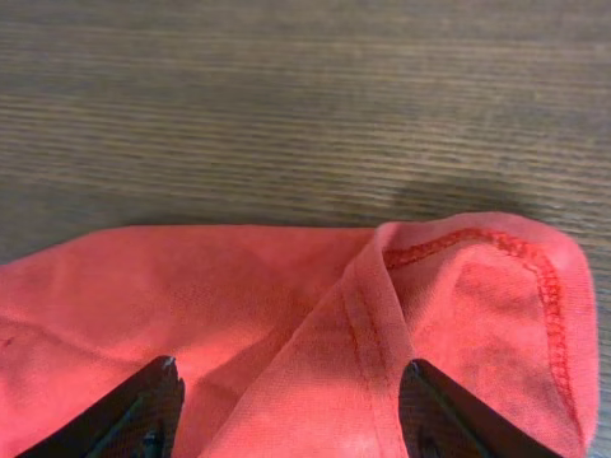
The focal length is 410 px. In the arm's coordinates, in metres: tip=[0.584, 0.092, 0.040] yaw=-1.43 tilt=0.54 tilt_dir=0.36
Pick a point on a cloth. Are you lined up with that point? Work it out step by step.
Cloth: at (294, 312)
Going straight down, the gripper lands at: (298, 361)
Offset right in the image ≈ -0.002 m
Offset up in the image ≈ 0.011 m
Image right, in the arm's axes = (cos(yaw), sin(yaw)) = (cos(-1.43), sin(-1.43)) = (0.140, -0.990)
Image up, in the arm's axes = (-sin(yaw), cos(yaw)) = (0.990, 0.140)
Move = offset right × image right + offset up × image up = -0.002 × (0.140, -0.990) + 0.011 × (0.990, 0.140) = (0.011, 0.004) m
Target = tip + move = (0.584, 0.092) + (0.011, 0.004) = (0.595, 0.096) m
Length of the move = √(0.011² + 0.004²) = 0.012 m
Lined up (within 0.02 m)? 0.012 < 0.02, so yes
